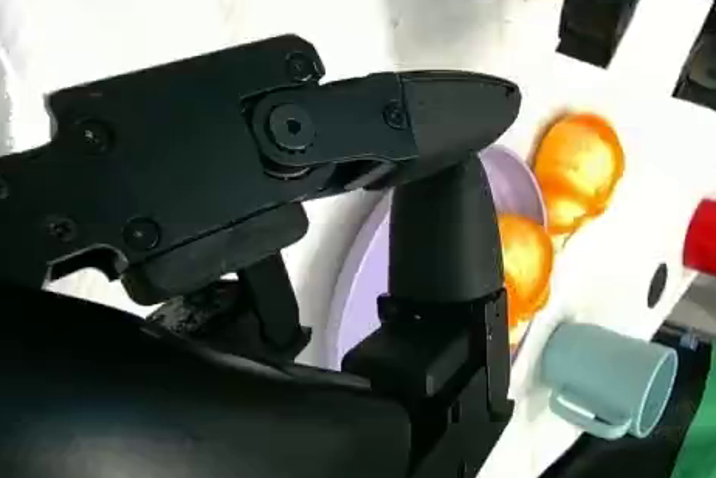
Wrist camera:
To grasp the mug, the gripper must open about 117 millimetres.
